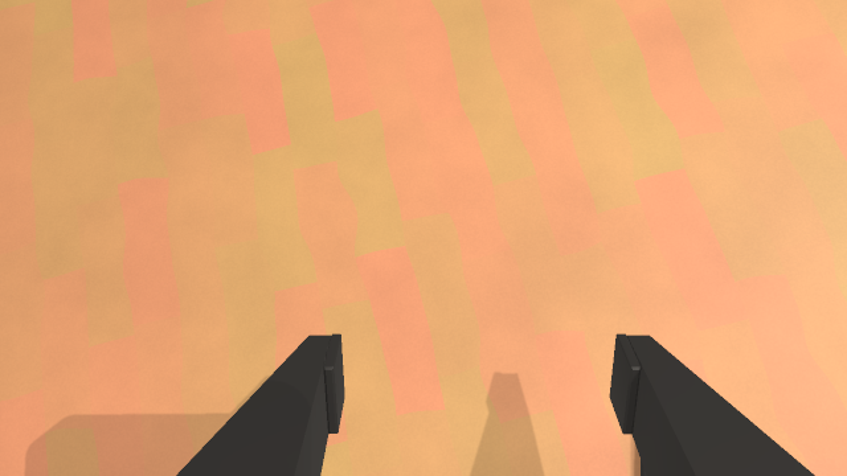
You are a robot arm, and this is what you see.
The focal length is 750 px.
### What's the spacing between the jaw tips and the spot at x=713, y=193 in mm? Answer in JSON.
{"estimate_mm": 134}

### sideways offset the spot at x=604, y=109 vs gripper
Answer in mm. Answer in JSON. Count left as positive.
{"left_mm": -53}

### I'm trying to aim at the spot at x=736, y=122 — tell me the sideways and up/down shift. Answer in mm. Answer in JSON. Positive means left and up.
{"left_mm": -100, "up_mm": 28}

